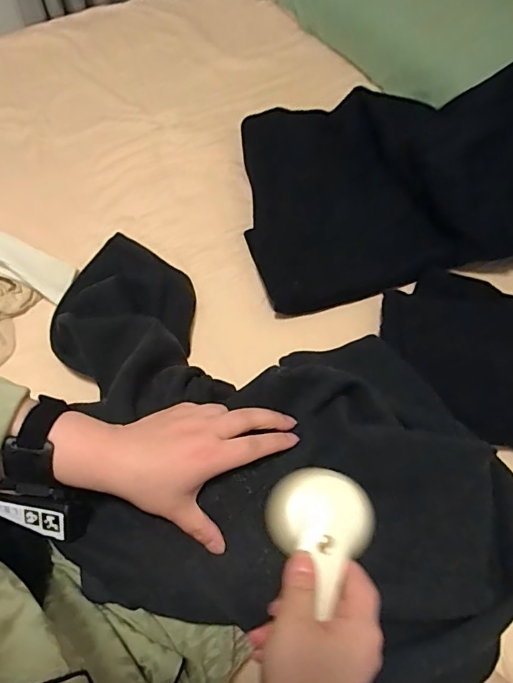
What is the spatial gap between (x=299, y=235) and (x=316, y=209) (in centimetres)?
5.7

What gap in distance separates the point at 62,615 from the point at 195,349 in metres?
0.446

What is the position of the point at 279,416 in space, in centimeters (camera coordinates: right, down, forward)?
(2.0, 7.1, 39.5)

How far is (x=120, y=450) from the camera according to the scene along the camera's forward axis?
13.12 inches

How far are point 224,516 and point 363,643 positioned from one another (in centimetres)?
15.8

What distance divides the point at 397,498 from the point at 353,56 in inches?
40.06

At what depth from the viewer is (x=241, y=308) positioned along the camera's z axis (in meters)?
0.732

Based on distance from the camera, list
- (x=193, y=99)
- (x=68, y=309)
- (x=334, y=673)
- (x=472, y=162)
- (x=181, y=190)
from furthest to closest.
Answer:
(x=193, y=99)
(x=181, y=190)
(x=472, y=162)
(x=68, y=309)
(x=334, y=673)

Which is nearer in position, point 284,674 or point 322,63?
point 284,674

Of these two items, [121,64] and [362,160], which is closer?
[362,160]

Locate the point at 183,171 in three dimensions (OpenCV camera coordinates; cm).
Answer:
(-13.8, -29.3, 92.9)

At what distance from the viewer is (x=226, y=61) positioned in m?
1.113

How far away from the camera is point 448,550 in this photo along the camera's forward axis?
36.5cm

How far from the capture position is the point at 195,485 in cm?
34.4

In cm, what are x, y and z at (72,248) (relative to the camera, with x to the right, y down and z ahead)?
(-32.2, -14.5, 83.5)

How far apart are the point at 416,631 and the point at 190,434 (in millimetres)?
251

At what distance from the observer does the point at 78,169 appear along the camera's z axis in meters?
0.949

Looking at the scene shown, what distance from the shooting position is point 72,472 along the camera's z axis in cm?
31.5

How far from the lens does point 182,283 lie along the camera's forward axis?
0.732m

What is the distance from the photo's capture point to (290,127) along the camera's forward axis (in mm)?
906

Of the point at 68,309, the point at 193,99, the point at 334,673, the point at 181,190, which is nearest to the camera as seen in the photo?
the point at 334,673

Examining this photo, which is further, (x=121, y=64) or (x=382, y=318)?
(x=121, y=64)

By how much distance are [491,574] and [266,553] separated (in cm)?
20.4
